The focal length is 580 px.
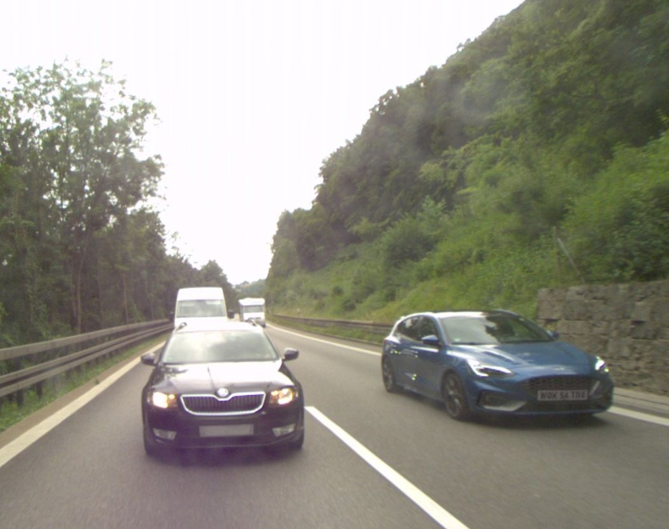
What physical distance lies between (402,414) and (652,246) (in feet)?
16.9

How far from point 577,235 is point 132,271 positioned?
44.0 metres

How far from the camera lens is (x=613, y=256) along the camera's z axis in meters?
12.0

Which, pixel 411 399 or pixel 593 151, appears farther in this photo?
pixel 593 151

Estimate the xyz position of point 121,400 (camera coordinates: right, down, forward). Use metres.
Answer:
(-4.34, 2.71, 10.85)

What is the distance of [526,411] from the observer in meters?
9.44

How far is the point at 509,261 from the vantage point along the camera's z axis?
21.0 m

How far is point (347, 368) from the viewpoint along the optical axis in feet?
50.7

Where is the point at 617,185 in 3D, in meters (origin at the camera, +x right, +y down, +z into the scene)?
(5.48, -1.52, 13.88)

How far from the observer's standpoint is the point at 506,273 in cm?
1906

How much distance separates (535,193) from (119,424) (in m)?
16.4

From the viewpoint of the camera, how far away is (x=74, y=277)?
3258cm

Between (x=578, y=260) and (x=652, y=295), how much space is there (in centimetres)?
258

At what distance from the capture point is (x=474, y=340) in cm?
917

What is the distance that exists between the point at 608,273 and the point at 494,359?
12.4 feet

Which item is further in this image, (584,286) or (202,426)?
(584,286)

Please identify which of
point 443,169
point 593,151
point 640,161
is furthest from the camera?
point 443,169

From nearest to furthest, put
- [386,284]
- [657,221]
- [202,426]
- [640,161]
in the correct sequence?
[202,426], [657,221], [640,161], [386,284]

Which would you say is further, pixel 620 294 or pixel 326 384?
pixel 326 384

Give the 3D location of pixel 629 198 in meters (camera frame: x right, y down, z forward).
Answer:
(4.78, -1.06, 11.59)

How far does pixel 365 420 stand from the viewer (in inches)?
346

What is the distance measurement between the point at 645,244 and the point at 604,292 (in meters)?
1.00

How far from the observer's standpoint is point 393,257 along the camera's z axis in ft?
125
